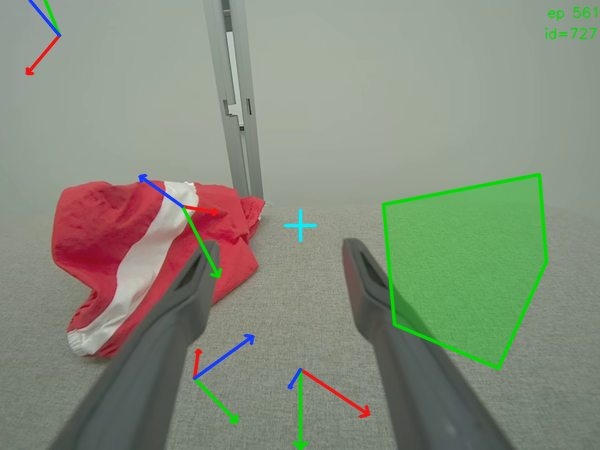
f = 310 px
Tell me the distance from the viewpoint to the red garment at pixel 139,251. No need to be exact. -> The camera is 265 mm from the red garment at pixel 139,251.
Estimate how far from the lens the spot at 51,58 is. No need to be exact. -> Its depth is about 650 mm.
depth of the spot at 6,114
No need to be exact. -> 708 mm from the camera.
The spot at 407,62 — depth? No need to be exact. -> The depth is 647 mm.
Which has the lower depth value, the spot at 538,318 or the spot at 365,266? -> The spot at 365,266 sits closer.
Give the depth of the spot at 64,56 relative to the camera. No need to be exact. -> Estimated at 648 mm.
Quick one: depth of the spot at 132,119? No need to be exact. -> 714 mm.
